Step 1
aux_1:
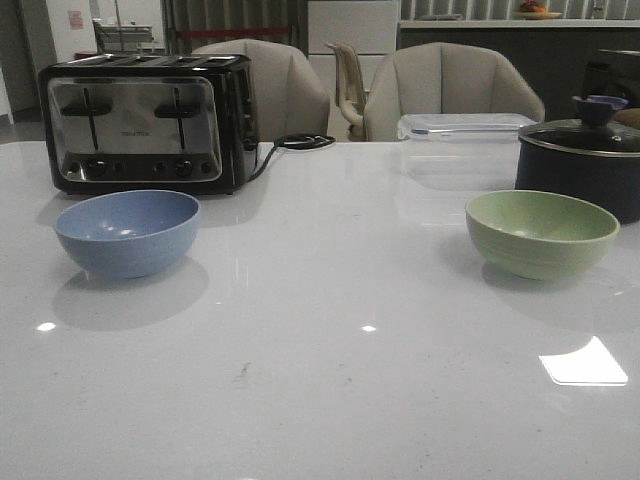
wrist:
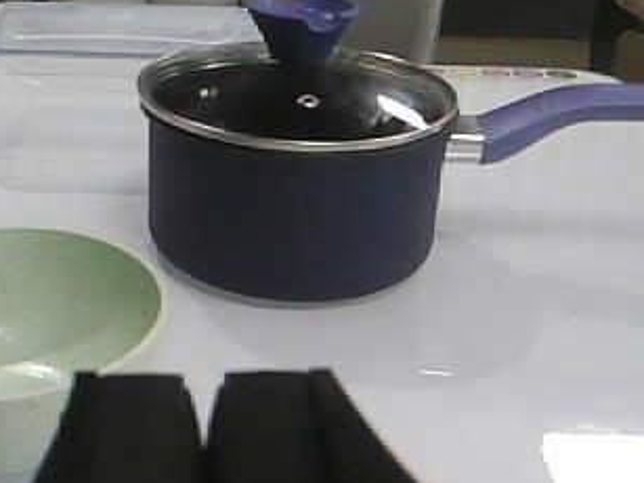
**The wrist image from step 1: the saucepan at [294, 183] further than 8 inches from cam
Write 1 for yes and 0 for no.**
1

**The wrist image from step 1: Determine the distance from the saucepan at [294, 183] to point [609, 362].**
about 6.7 inches

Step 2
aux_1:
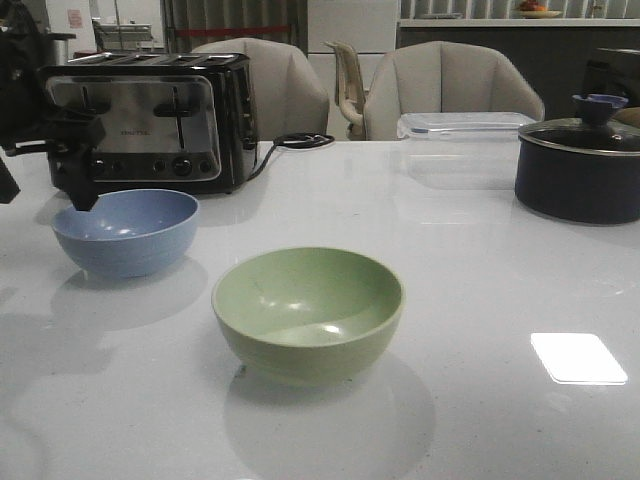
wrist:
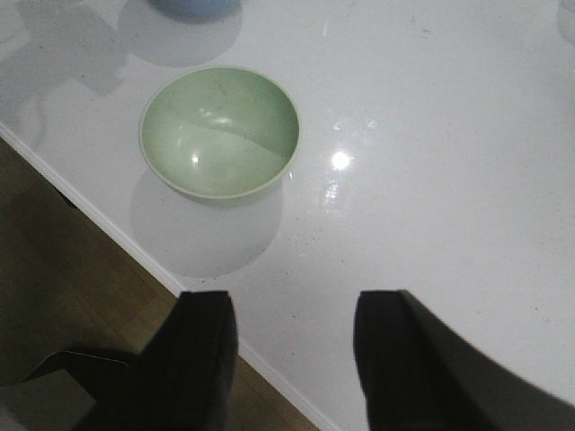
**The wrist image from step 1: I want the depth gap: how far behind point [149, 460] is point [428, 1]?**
about 45.7 inches

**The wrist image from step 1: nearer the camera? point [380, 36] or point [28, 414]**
point [28, 414]

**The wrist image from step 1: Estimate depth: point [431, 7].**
about 49.7 inches

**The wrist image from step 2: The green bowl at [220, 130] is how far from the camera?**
about 17.3 inches

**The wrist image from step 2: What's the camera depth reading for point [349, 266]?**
about 15.2 inches

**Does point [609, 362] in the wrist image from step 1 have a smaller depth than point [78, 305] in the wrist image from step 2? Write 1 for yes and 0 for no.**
1

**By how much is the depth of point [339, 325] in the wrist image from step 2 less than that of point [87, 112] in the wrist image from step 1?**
16.0 inches

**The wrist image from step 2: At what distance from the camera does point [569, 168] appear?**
about 17.4 inches

